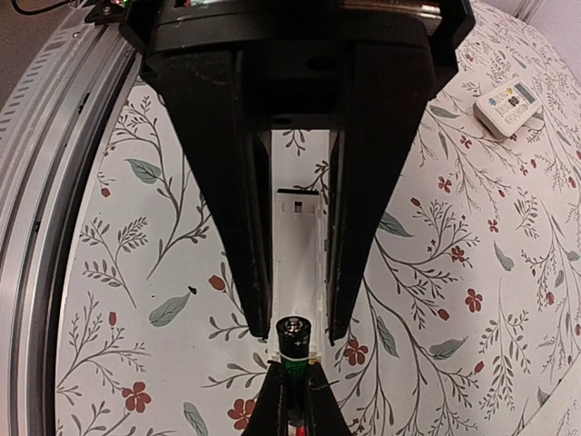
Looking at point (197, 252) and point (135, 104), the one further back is point (135, 104).
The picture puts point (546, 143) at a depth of 27.5 centimeters.
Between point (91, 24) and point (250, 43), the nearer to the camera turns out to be point (250, 43).
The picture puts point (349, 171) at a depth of 6.9 centimeters.
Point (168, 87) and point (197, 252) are 13.3 centimeters apart.
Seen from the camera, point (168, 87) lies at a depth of 6.3 centimeters.
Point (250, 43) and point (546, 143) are 38.2 centimeters apart.
